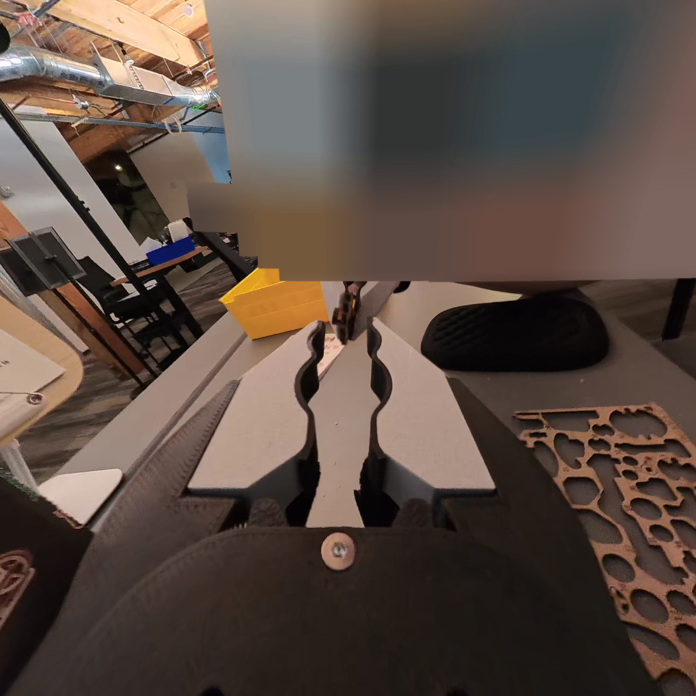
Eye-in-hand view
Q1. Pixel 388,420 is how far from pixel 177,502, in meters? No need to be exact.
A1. 0.05m

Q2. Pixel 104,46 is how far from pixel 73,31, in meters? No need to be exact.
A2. 0.46m

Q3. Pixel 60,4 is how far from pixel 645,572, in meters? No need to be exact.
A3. 5.32m

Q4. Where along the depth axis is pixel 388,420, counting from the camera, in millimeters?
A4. 80mm

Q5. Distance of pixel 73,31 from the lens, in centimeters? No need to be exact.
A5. 358cm

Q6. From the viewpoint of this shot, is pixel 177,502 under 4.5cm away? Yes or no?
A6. no

